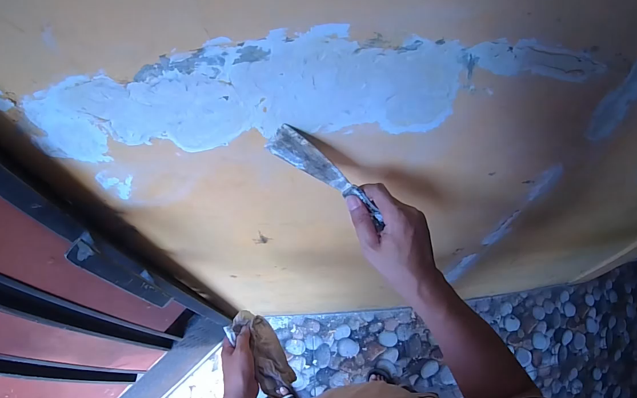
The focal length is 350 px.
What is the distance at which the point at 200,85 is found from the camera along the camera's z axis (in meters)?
0.302

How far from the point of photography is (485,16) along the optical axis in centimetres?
25.3

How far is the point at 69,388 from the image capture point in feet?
2.057

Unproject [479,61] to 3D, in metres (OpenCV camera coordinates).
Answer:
(0.159, -0.134, 0.295)

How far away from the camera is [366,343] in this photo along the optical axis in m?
1.386

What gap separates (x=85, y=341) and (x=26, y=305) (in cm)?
22.8

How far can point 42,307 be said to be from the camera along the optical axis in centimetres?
42.7

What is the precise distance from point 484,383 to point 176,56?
0.505 m

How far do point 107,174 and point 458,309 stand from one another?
1.580ft

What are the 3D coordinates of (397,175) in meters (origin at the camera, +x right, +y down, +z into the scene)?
(0.109, -0.034, 0.476)

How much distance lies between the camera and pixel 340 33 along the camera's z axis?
0.878 ft

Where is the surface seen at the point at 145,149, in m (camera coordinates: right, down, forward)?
(-0.200, -0.063, 0.377)

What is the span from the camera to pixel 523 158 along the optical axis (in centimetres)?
44.4

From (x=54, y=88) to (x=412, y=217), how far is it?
0.398 metres

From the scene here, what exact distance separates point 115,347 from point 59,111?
0.659 metres

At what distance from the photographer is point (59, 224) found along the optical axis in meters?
0.379

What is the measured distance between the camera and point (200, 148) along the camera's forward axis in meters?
0.389
